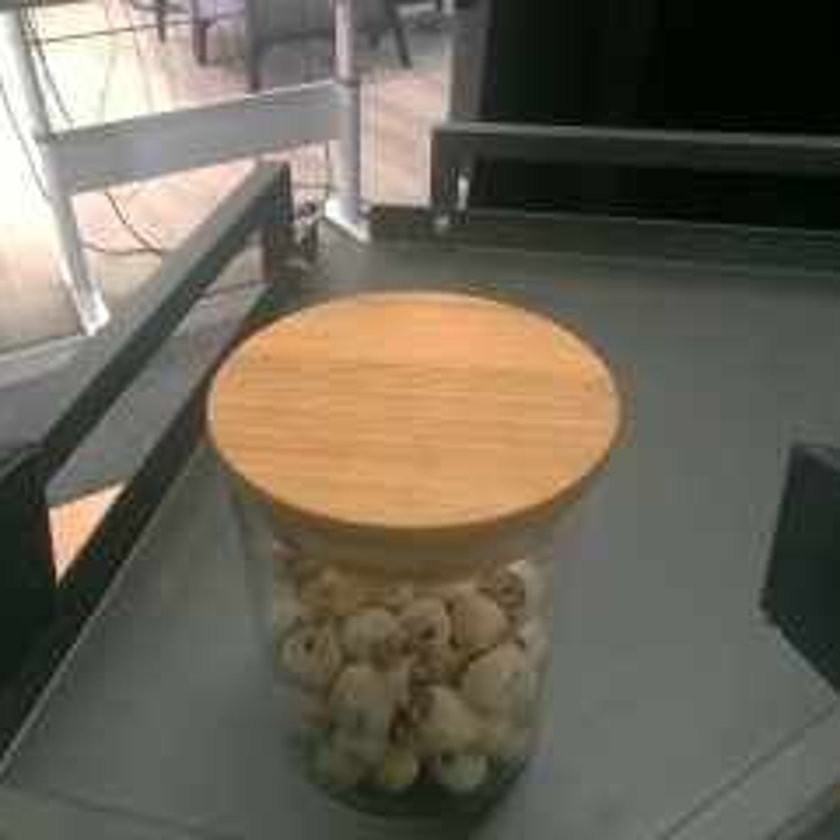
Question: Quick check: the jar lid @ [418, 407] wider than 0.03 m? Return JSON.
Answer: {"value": true}

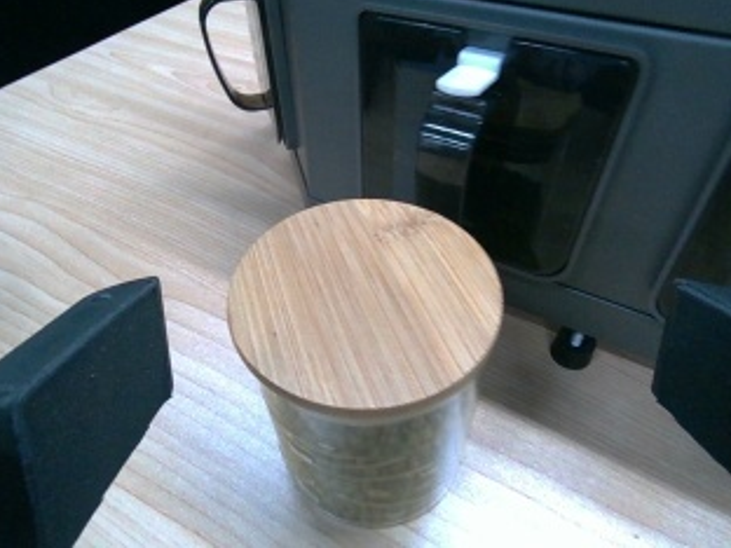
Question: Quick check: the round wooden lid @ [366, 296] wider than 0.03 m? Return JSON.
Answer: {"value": true}

